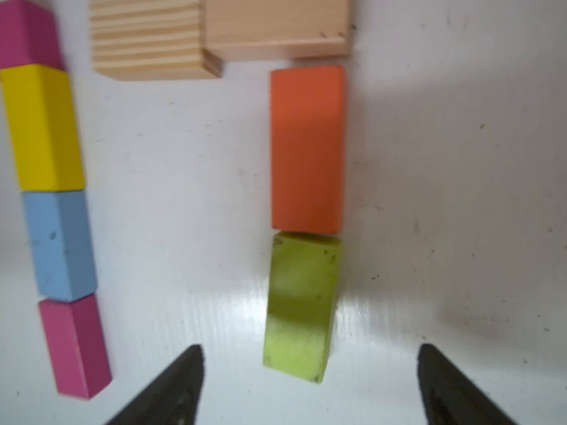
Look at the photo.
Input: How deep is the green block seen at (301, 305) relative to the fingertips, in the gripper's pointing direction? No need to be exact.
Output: 0.02 m
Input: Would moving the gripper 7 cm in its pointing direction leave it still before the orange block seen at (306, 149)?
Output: nope
